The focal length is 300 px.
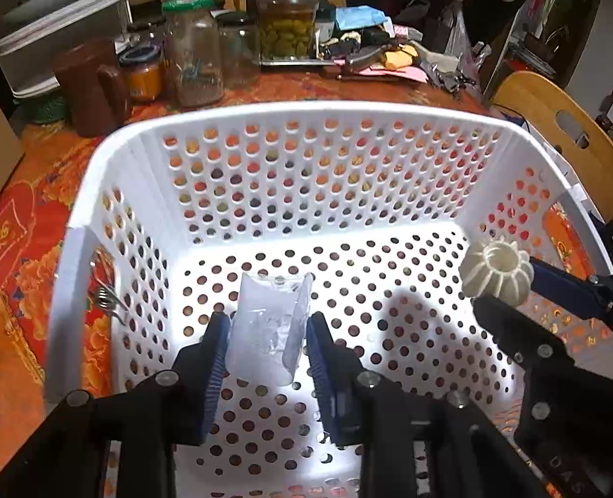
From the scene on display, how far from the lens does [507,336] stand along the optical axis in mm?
110

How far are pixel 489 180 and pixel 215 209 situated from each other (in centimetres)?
23.0

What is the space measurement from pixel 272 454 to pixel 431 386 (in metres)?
0.121

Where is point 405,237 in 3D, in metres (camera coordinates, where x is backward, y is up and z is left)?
(-0.259, 0.010, -0.089)

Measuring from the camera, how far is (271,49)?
40.0 centimetres

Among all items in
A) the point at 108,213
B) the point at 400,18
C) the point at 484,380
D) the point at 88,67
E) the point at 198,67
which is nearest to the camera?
the point at 108,213

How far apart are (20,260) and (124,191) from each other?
8.19 inches

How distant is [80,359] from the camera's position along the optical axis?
8.0 centimetres

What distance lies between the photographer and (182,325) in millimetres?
196

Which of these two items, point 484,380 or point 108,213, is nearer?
point 108,213

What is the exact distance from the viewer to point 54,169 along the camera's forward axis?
0.880 feet

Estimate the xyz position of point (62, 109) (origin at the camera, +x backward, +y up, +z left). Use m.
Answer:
(-0.307, 0.214, 0.359)

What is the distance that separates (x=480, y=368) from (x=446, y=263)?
98 mm

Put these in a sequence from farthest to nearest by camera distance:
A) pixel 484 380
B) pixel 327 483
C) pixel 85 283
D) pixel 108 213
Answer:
pixel 484 380 → pixel 327 483 → pixel 108 213 → pixel 85 283

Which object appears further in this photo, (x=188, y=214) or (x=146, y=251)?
(x=188, y=214)

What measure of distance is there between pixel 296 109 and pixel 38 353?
0.275 metres

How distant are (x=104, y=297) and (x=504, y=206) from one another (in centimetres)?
29.5

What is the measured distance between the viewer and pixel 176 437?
0.060 m

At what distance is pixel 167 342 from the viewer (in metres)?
0.182

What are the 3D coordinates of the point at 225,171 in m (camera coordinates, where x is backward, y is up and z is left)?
(-0.179, 0.048, 0.050)

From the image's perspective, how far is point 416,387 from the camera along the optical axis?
0.192 metres

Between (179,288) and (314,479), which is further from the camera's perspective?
(179,288)

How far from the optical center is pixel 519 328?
10.4 cm
